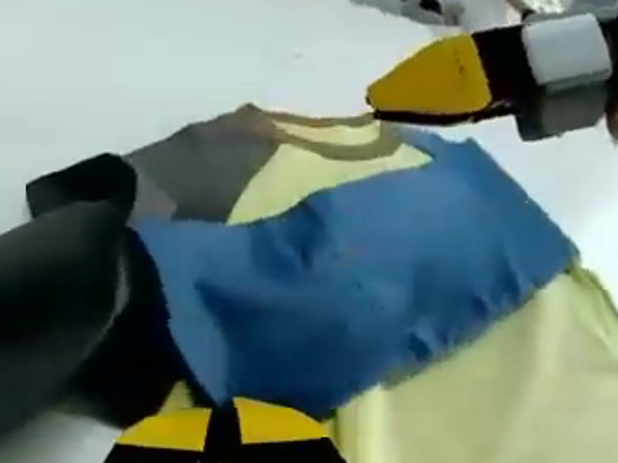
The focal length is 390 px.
<question>quick check: the surface at (521, 310) or the surface at (294, 353) closer to cam? Reply in plain English.</question>
<answer>In the depth comparison of the surface at (521, 310) and the surface at (294, 353), the closer one is the surface at (294, 353).</answer>
<question>How far from the surface at (294, 353) is the surface at (56, 399)? Report lengths in cm. Reply in plain English.</question>
<answer>Between the surface at (56, 399) and the surface at (294, 353), the distance is 8.4 centimeters.</answer>
<question>Compute the depth difference, the surface at (259, 98) minus the surface at (458, 246). Report lengths in cm. Reply in plain English.</question>
<answer>The depth of the surface at (259, 98) exceeds that of the surface at (458, 246) by 9.0 centimeters.</answer>
<question>Does the gap between the lens and the surface at (117, 11) exceed 20 centimeters? Yes or no?</question>
<answer>Yes</answer>
<question>Tell me the distance from the camera to the surface at (443, 283). Report lengths in cm. Reply in plain English.</question>
<answer>The surface at (443, 283) appears at a camera distance of 19.8 centimeters.</answer>
<question>What's the z-distance of the surface at (56, 399) from the camera? Report lengths in cm. Reply in plain English.</question>
<answer>Measured from the camera, the surface at (56, 399) is 9.9 centimeters away.</answer>
<question>how far is it the surface at (259, 98) to the surface at (443, 283)
Report lengths in cm. Reply in plain English.</question>
<answer>The real-world distance between the surface at (259, 98) and the surface at (443, 283) is approximately 21.2 centimeters.</answer>
<question>In the actual world, the surface at (521, 310) is how far from the surface at (117, 11)? Report lengths in cm. Reply in plain English.</question>
<answer>Between the surface at (521, 310) and the surface at (117, 11), the distance is 57.2 centimeters.</answer>
